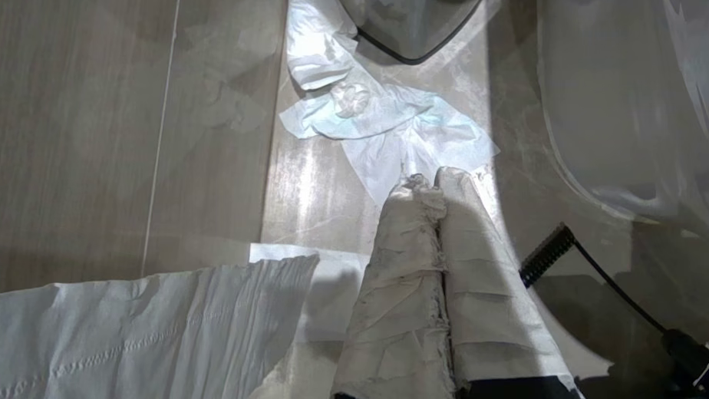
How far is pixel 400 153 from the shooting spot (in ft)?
2.111

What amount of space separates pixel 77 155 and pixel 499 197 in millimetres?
499

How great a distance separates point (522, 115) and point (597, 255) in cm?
21.0

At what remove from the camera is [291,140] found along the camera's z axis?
663mm

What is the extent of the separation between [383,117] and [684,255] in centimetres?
43.9

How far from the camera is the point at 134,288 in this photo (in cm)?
17.0

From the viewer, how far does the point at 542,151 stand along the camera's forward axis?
651mm

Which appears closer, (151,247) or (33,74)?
(33,74)

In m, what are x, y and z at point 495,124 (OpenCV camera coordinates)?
(0.188, -0.099, 0.657)

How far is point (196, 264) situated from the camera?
468 mm

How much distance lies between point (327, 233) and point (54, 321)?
513 mm

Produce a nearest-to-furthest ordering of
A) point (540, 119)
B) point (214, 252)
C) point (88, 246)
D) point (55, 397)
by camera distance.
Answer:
1. point (55, 397)
2. point (88, 246)
3. point (214, 252)
4. point (540, 119)

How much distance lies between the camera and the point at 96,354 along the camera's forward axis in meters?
0.156

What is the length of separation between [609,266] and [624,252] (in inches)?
1.06

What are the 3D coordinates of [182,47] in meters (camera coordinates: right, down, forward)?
(-0.134, -0.119, 0.402)

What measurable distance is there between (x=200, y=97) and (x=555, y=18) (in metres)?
0.451

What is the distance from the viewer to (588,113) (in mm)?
575

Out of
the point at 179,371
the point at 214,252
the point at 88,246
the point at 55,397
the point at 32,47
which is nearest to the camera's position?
the point at 55,397

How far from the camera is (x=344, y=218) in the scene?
64.7 cm

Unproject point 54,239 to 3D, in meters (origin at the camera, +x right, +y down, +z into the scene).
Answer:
(-0.164, 0.022, 0.282)

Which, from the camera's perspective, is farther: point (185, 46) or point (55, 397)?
point (185, 46)

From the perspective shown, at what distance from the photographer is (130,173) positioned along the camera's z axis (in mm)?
350

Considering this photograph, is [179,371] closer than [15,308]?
No
